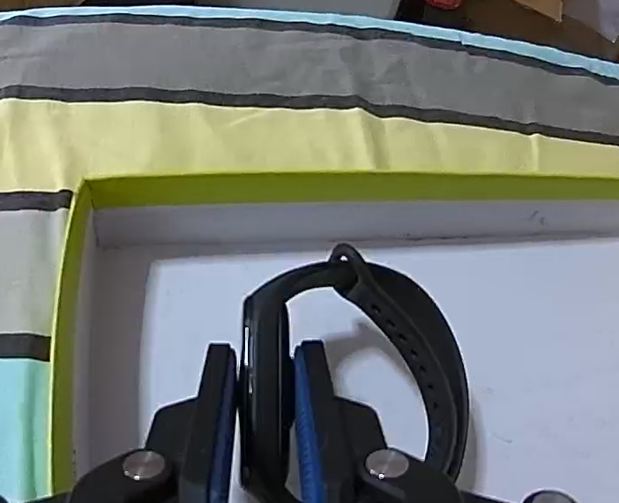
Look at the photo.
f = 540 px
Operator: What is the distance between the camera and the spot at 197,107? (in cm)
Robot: 20.0 cm.
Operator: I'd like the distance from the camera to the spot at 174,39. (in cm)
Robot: 21.8 cm.
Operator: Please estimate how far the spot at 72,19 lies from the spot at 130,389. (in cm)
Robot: 17.1 cm.
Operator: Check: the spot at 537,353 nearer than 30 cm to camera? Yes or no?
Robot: Yes.
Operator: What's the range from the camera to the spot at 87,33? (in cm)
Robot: 21.0 cm.
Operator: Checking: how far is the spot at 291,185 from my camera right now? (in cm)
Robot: 15.3 cm.
